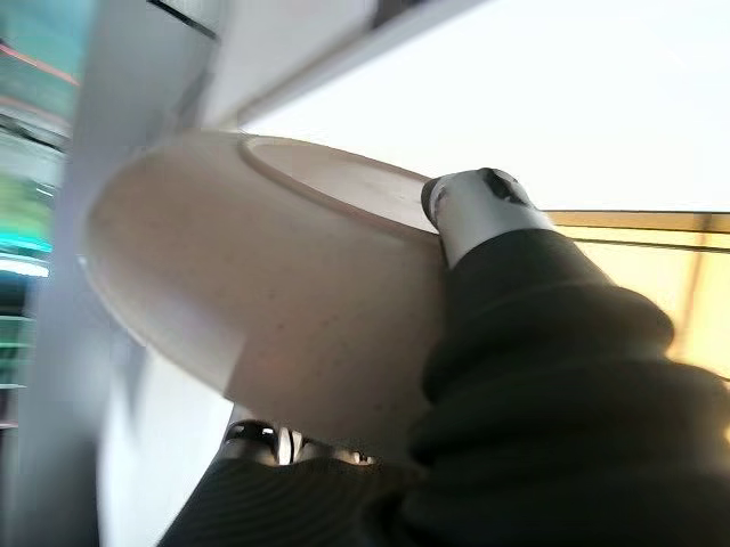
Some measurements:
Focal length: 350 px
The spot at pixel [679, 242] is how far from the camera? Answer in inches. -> 23.2 in.
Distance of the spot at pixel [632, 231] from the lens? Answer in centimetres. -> 64.6 cm.
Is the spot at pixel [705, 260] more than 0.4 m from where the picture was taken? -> Yes.
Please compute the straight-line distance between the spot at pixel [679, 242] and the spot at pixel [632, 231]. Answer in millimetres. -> 72 mm.
